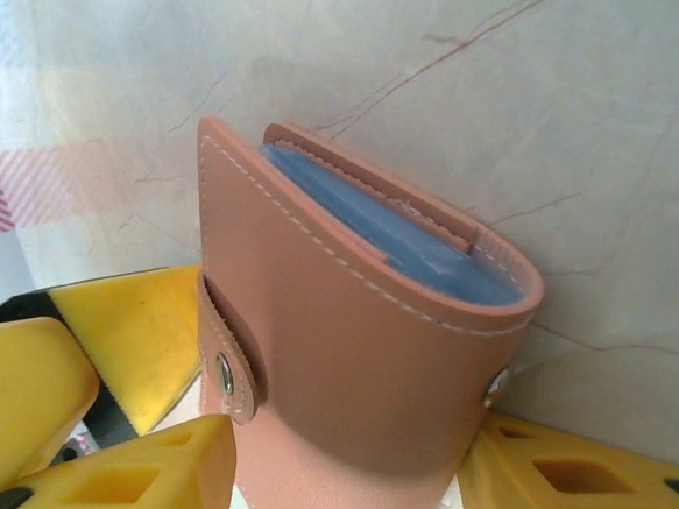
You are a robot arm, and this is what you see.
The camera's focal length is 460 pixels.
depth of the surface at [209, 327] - 10.9 cm
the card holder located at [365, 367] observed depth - 7.0 cm
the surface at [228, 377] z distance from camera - 10.2 cm
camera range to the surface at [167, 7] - 13.2 cm
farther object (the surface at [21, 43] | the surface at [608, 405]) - The surface at [21, 43]
